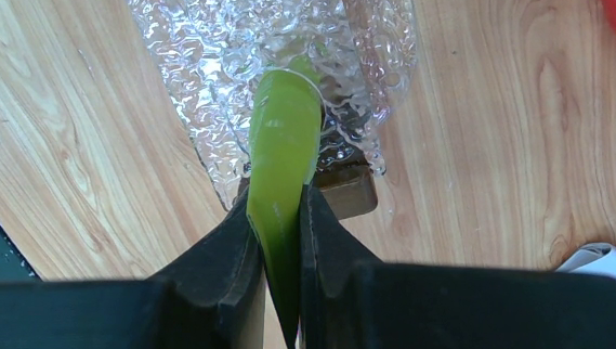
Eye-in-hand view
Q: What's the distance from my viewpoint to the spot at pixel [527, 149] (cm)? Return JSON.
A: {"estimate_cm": 27.9}
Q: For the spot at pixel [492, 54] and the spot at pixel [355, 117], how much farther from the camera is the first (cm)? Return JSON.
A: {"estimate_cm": 5.7}
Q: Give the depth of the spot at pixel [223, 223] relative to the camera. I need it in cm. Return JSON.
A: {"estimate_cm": 10.7}
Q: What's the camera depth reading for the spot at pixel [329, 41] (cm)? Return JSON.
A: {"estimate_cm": 17.1}
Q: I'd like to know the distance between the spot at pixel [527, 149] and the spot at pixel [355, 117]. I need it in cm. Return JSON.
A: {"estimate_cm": 14.1}
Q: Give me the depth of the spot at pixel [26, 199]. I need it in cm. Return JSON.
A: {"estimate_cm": 29.8}
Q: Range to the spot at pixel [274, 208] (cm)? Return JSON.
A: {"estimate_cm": 11.7}
